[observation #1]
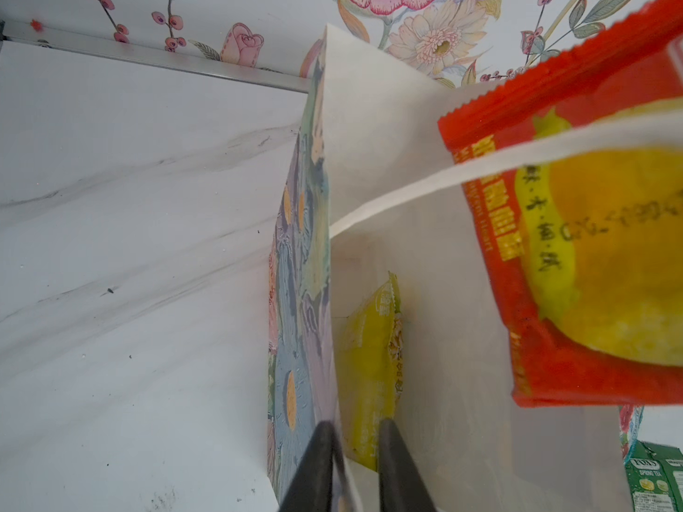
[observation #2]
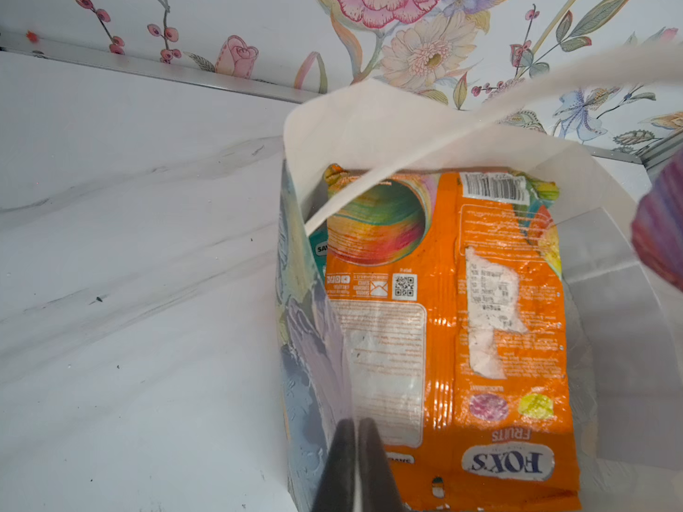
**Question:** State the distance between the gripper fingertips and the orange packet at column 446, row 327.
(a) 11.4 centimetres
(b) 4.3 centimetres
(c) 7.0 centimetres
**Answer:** (c)

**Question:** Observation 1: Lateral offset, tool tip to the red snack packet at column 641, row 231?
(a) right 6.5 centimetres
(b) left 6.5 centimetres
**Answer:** (a)

